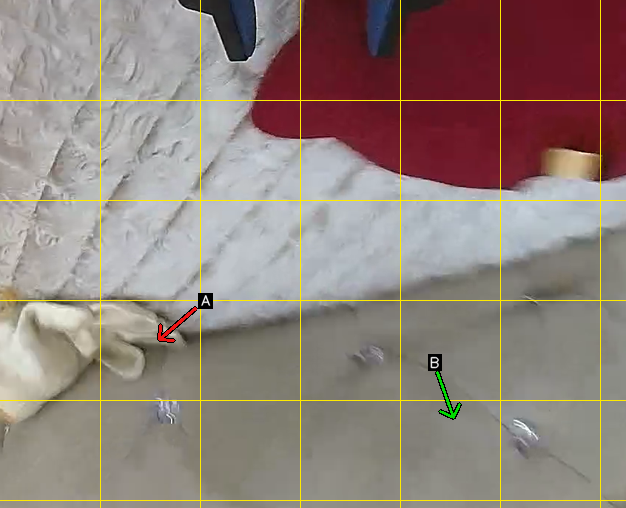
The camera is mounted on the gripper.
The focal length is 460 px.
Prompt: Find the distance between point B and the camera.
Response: 29.7 centimetres

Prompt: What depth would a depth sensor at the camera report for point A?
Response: 32.2 centimetres

